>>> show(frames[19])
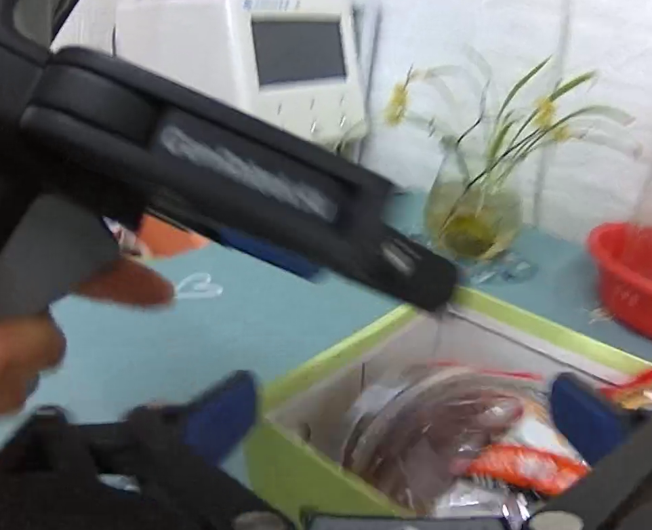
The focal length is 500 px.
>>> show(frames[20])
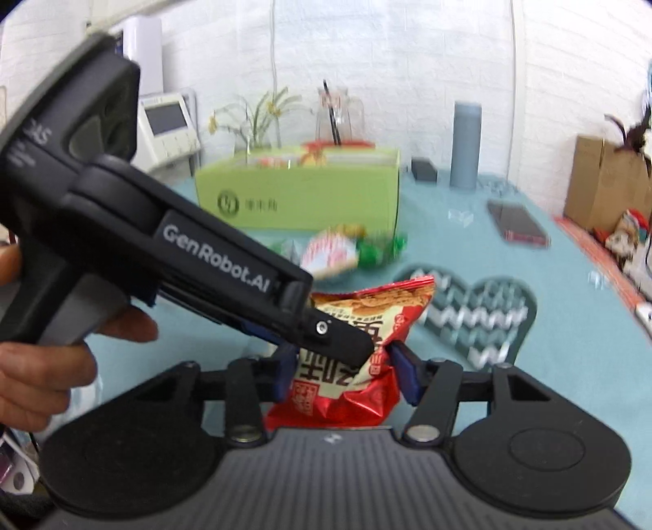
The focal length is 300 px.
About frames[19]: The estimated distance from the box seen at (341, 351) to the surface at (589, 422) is 137 mm.
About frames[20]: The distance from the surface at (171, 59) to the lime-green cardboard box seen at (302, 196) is 899 mm.
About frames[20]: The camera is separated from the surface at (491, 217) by 444 mm.
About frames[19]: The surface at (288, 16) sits 619 mm from the camera.
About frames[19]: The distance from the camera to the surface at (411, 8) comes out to 650 mm.
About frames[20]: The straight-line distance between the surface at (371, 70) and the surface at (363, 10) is 185 mm.
